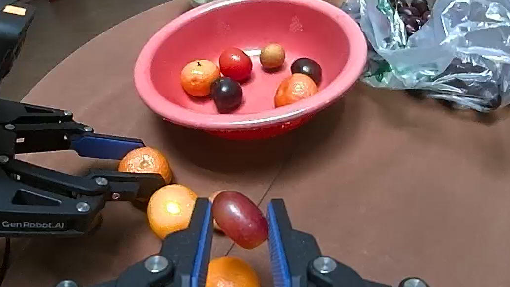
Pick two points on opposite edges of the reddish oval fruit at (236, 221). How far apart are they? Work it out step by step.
Actual size ≈ 1.7 cm
Edges: (226, 236), (252, 201)
Apparent size = sqrt((252 - 226)^2 + (236 - 201)^2) = 44 px
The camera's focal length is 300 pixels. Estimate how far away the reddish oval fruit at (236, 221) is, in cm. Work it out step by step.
Depth = focal length * actual size / apparent size = 300 * 1.7 / 44 = 11.6 cm
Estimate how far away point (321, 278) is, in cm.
7.2
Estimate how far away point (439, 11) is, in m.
0.181
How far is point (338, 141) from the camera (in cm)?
23.0
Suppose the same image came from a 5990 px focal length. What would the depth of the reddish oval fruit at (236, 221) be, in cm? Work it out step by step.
Depth = focal length * actual size / apparent size = 5990 * 1.7 / 44 = 231.4 cm
